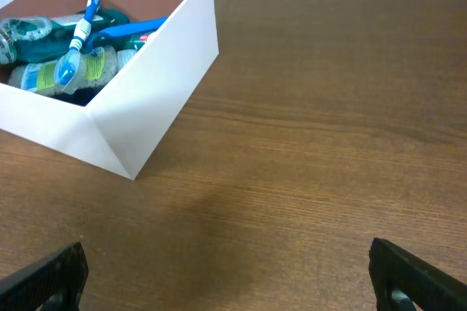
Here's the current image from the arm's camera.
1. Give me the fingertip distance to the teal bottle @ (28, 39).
about 28 cm
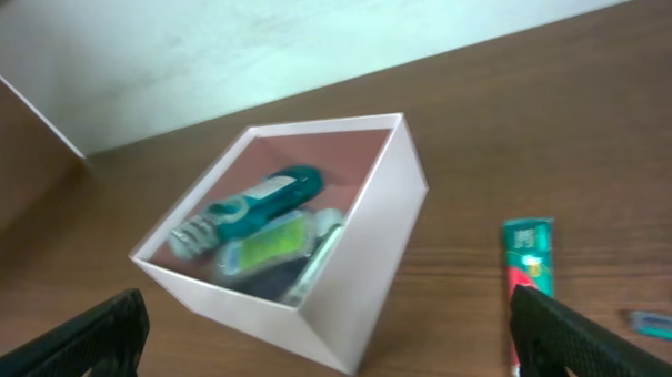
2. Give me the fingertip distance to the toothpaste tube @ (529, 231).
about 23 cm
